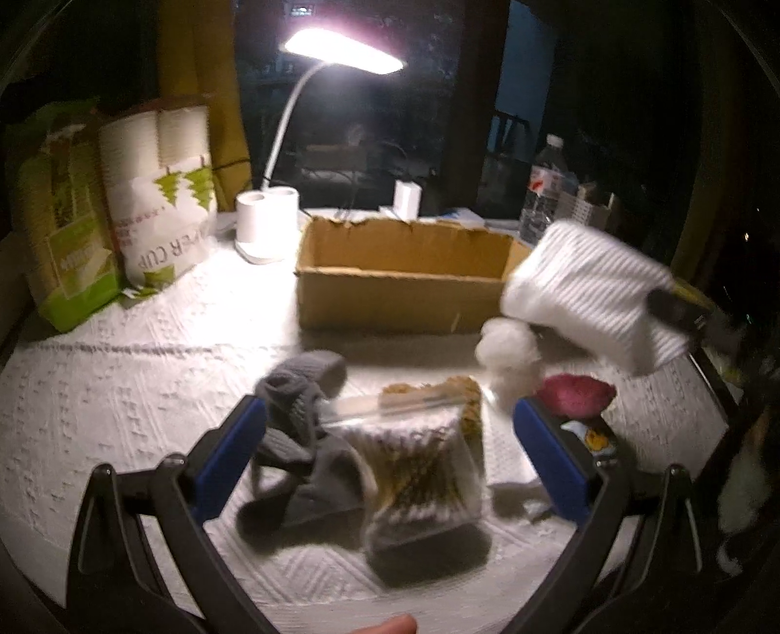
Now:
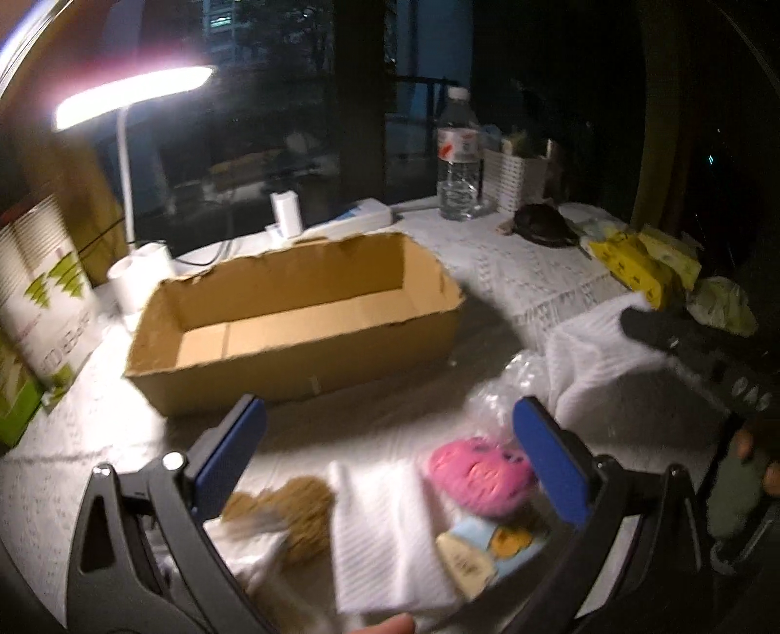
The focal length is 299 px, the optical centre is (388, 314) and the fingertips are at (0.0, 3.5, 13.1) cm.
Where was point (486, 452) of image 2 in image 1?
[582, 377]
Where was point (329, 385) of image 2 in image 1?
[464, 326]
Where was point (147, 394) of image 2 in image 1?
[306, 298]
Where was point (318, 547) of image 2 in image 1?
[474, 427]
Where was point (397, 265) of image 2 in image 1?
[502, 260]
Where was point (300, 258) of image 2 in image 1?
[437, 234]
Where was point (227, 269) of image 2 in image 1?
[377, 225]
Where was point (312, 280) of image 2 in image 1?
[439, 254]
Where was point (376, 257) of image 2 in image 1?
[489, 250]
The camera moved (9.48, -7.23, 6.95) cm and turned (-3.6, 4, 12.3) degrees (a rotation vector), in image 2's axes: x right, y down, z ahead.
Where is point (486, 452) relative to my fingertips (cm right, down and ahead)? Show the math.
Same point in image 1: (582, 377)
Lens distortion: too large to triangulate
Depth by eye ≈ 14.6 cm
Right of the camera ≈ 5.4 cm
Down from the camera ≈ 7.6 cm
From the fingertips = (right, down, depth) − fingertips = (5.4, 7.6, 14.6) − (0.0, 3.5, 13.1) = (5.4, 4.1, 1.5) cm
Between the fingers? no
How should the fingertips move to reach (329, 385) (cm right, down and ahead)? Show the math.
Same point in image 1: (464, 326)
Lens distortion: small
Corrected for the turn = (464, 326) rotated by (3.6, -4, -12.3) degrees = (441, 293)
Parallax in x = 441 − 329 = 112 px
Pixels from centre = 441 − 388 = 53 px
Depth = (focal length × move right − pixels from centre × move ahead) ÷ parallax = (299 × 9.48 − 53 × 6.95) ÷ 112 = (2834.52 − 368.35) ÷ 112 = 2466.17 ÷ 112 = 22.0 cm
Right of the camera ≈ -4.5 cm
Down from the camera ≈ 5.4 cm
From the fingertips = (right, down, depth) − fingertips = (-4.5, 5.4, 22.0) − (0.0, 3.5, 13.1) = (-4.5, 1.9, 8.9) cm
Between the fingers? no
